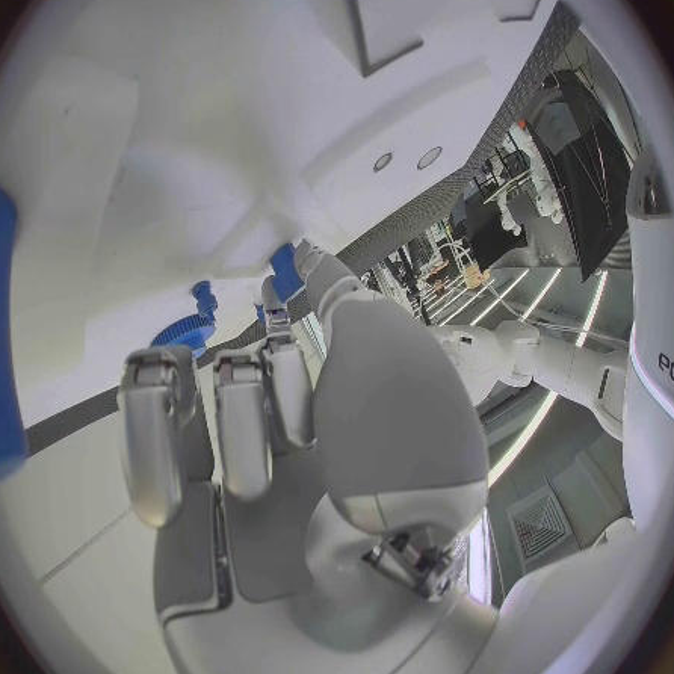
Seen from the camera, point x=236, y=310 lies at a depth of 20.6 cm.
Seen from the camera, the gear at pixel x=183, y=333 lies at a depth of 13.2 cm.
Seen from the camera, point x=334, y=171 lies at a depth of 8.8 cm.
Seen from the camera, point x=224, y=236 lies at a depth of 9.0 cm.
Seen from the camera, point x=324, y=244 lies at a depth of 18.0 cm.
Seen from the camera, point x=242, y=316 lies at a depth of 24.1 cm.
